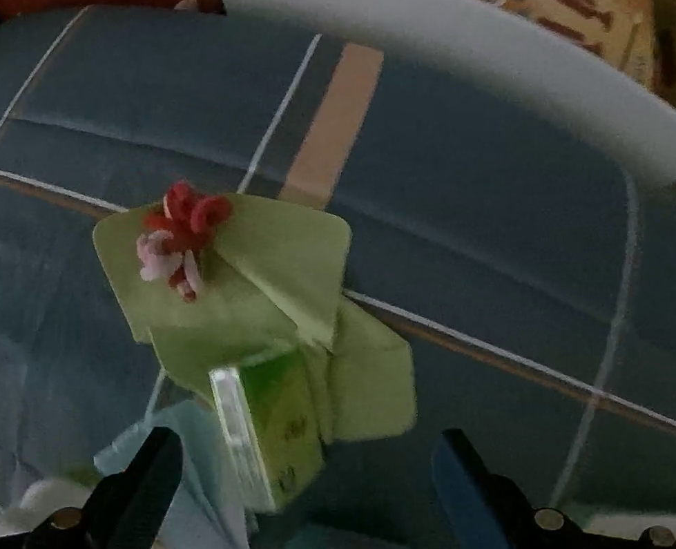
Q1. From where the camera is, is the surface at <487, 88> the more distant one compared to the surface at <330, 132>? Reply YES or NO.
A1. YES

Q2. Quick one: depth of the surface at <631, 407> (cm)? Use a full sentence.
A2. The surface at <631, 407> sits 21.6 centimeters from the camera.

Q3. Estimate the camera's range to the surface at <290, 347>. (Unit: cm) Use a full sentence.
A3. The distance between the camera and the surface at <290, 347> comes out to 19.6 centimeters.

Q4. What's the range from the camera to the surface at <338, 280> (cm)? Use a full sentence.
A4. From where the picture was taken, the surface at <338, 280> is about 21.6 centimeters away.

